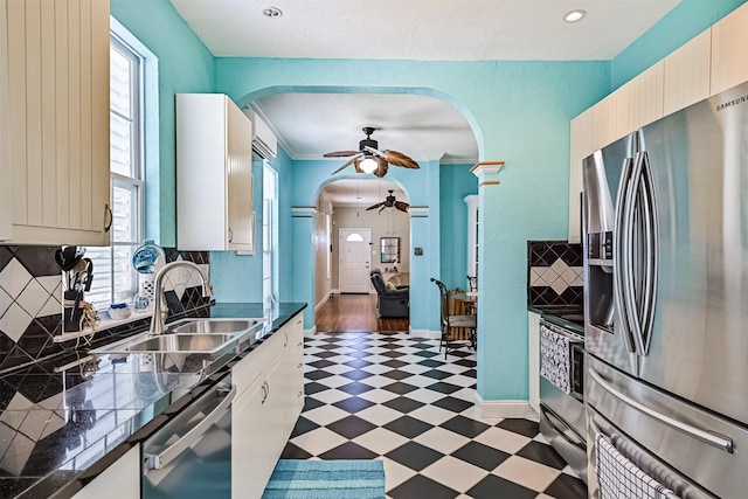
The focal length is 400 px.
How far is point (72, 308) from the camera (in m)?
1.546
